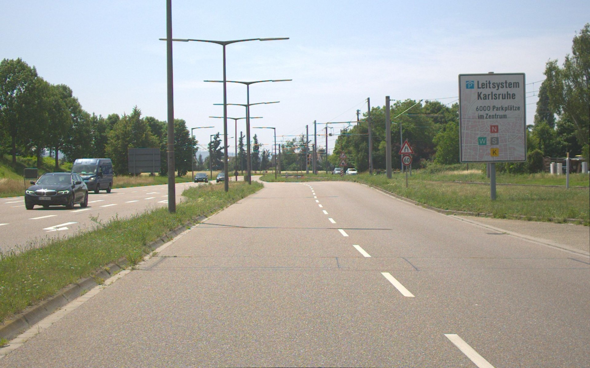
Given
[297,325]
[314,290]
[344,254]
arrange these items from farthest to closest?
[344,254] > [314,290] > [297,325]

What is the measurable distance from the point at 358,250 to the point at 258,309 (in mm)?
9187

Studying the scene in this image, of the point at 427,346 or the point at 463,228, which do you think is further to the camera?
the point at 463,228

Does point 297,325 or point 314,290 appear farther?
point 314,290

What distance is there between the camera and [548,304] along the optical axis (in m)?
12.3

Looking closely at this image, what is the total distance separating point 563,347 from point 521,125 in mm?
29684

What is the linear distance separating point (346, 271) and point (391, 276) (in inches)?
37.8

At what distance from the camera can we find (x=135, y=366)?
821 cm

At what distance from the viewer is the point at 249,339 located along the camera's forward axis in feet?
31.3

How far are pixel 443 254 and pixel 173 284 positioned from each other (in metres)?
7.01

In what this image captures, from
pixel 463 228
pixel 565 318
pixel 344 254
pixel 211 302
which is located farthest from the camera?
pixel 463 228

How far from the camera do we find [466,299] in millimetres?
12660

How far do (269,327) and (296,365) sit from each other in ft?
7.09

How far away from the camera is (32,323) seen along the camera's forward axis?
10108 mm

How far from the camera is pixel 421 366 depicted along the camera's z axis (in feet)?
27.4

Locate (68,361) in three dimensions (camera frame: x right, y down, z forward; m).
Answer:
(-1.82, 1.46, 8.53)

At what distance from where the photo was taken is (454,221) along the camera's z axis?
31993 millimetres

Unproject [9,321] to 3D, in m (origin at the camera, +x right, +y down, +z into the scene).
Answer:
(-2.62, 1.30, 9.73)

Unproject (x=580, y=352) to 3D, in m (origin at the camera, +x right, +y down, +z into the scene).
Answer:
(2.43, 1.45, 8.91)

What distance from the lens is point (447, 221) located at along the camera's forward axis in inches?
1258

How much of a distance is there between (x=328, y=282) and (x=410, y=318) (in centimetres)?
357

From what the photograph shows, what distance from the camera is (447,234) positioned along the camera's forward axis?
85.0 feet

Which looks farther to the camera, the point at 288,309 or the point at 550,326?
the point at 288,309
